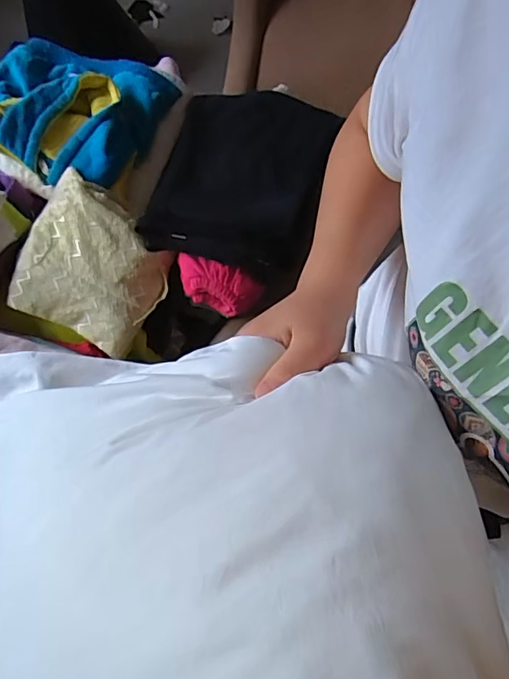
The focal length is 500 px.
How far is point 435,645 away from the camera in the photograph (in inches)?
7.90

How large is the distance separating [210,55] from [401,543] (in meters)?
1.83

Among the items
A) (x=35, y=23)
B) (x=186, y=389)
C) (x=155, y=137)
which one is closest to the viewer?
(x=186, y=389)

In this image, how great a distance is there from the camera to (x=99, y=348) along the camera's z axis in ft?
2.57

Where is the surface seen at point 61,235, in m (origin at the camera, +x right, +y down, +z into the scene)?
(-0.287, -0.156, 0.765)

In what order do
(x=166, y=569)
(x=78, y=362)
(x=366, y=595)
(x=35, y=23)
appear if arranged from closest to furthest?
(x=366, y=595) → (x=166, y=569) → (x=78, y=362) → (x=35, y=23)

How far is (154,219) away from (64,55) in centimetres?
38.2

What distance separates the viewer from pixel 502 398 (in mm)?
266

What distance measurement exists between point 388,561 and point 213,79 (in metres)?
1.87

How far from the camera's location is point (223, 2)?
5.404ft

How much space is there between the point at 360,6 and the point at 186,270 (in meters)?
0.88

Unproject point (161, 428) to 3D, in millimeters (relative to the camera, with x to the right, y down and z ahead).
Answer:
(-52, 50, 286)

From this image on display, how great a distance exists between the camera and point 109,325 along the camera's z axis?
780mm

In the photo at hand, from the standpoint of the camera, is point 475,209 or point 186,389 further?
point 186,389

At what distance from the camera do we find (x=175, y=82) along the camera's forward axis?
2.931ft

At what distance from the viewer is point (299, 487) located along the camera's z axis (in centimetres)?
23.8

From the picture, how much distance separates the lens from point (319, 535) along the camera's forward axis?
8.75 inches

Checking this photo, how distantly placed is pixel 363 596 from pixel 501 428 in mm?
130

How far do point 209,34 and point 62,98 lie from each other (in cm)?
112.1

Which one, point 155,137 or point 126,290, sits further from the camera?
point 155,137

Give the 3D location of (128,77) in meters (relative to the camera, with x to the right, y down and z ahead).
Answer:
(-0.208, -0.437, 0.841)

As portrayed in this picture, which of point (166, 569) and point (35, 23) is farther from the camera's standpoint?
point (35, 23)

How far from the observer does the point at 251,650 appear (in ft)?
0.65
